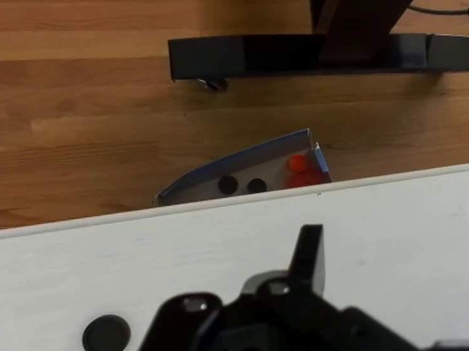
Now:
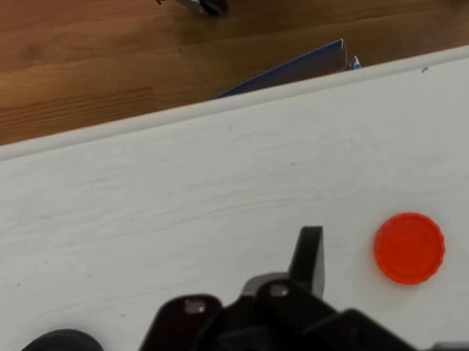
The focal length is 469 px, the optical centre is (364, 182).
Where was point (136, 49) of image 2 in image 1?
[150, 110]
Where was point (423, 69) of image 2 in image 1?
[317, 194]
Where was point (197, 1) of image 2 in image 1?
[204, 81]
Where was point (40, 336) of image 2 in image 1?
[99, 317]
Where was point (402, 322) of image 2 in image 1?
hidden
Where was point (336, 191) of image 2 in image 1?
[262, 255]
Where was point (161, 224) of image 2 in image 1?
[168, 265]
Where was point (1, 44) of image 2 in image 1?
[43, 97]
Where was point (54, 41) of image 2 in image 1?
[85, 98]
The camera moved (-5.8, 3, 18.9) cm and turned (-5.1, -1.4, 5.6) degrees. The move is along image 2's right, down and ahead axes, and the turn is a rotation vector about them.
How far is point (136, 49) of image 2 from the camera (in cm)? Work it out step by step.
Same point in image 1: (150, 110)
Lens distortion: small
Without the rotation = (150, 110) rotated by (5.1, 1.4, -5.6) degrees = (152, 89)
Disparity in y = 89 - 49 = 40 px
Pixels from centre = 89 - 182 = -93 px
Depth = (focal length × move down - pixels from centre × move ahead) / disparity = (469 × 3 - (-93) × 18.9) / 40 = (1407 - (-1757.7)) / 40 = 3164.7 / 40 = 79.1 cm
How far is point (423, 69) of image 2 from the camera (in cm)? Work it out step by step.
Same point in image 1: (317, 194)
Lens distortion: small
Without the rotation = (317, 194) rotated by (5.1, 1.4, -5.6) degrees = (328, 156)
Disparity in x = 328 - 423 = -95 px
Pixels from centre = 328 - 364 = -36 px
Depth = (focal length × move right - pixels from centre × move ahead) / disparity = (469 × (-5.8) - (-36) × 18.9) / (-95) = (-2720.2 - (-680.4)) / (-95) = -2039.8 / (-95) = 21.5 cm
